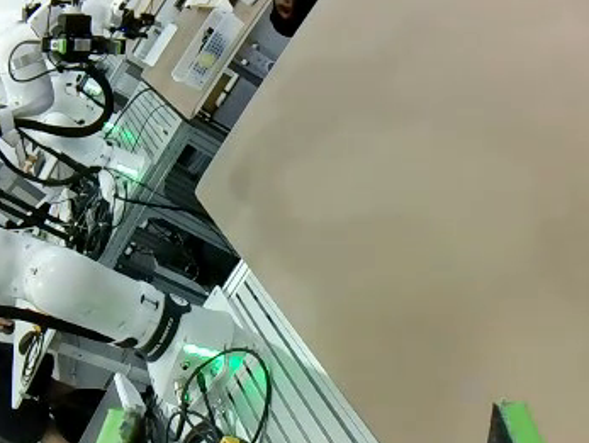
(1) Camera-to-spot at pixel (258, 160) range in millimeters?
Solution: I'd estimate 1036 mm.
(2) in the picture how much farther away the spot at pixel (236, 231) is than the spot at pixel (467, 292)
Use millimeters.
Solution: The gap is 421 mm.
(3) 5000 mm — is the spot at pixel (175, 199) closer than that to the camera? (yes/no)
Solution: yes
